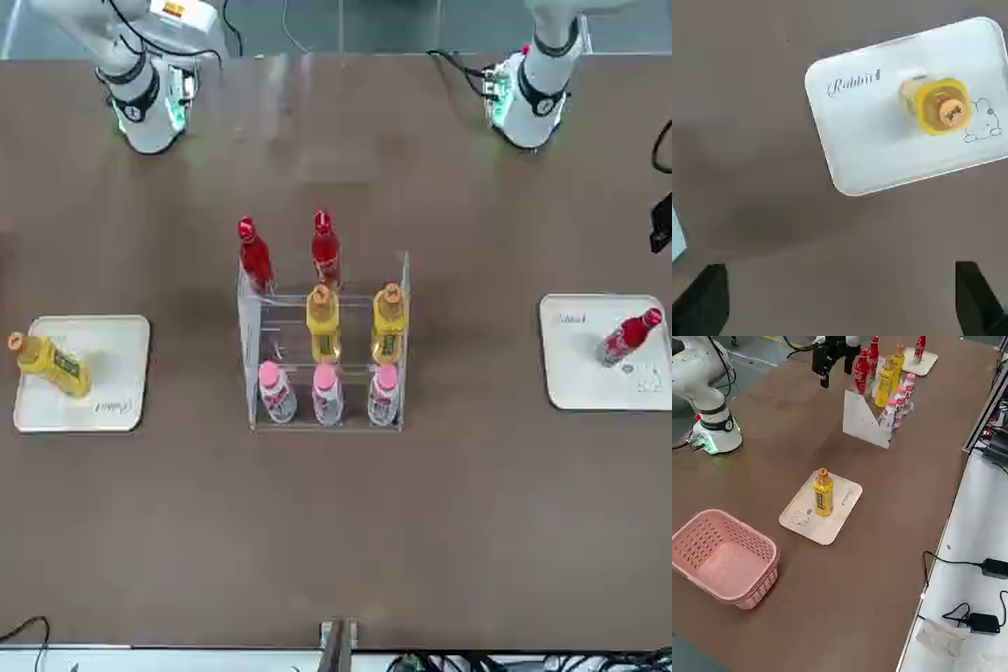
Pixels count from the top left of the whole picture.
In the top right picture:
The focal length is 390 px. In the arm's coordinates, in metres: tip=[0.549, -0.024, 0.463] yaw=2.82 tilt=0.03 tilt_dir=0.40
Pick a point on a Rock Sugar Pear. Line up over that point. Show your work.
Rock Sugar Pear: at (945, 105)
Spot straight below the gripper: (869, 124)
Gap right in the image ≈ 0.081 m
Gap up in the image ≈ 0.046 m
Image right, in the arm's axes = (cos(yaw), sin(yaw)) = (cos(2.82), sin(2.82)) = (-0.949, 0.316)
Image up, in the arm's axes = (-sin(yaw), cos(yaw)) = (-0.316, -0.949)
Move = gap right * image right + gap up * image up = 0.081 * (-0.949, 0.316) + 0.046 * (-0.316, -0.949) = (-0.091, -0.018) m
Target = tip + move = (0.549, -0.024) + (-0.091, -0.018) = (0.458, -0.042) m
Distance to move = sqrt((-0.091)^2 + (-0.018)^2) = 0.093 m
Already lined up (within 0.02 m)? 0.093 >= 0.02, so no
